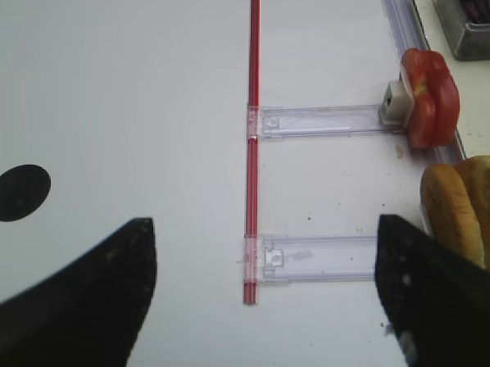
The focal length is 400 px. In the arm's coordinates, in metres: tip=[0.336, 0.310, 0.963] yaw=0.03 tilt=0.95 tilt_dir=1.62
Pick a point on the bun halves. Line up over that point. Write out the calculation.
Bun halves: at (471, 211)
Spot straight below the gripper: (272, 345)
Offset right in the picture ~ 0.123 m
Offset up in the picture ~ 0.058 m
Picture right, in the arm's axes = (cos(yaw), sin(yaw)) = (cos(0.03), sin(0.03)) = (1.000, 0.030)
Picture up, in the arm's axes = (-sin(yaw), cos(yaw)) = (-0.030, 1.000)
Move = offset right * picture right + offset up * picture up = 0.123 * (1.000, 0.030) + 0.058 * (-0.030, 1.000) = (0.121, 0.062) m
Goal = tip + move = (0.336, 0.310) + (0.121, 0.062) = (0.457, 0.372) m
Length of the move = sqrt(0.121**2 + 0.062**2) = 0.136 m
Lined up before the move (within 0.02 m)? 0.136 >= 0.02, so no
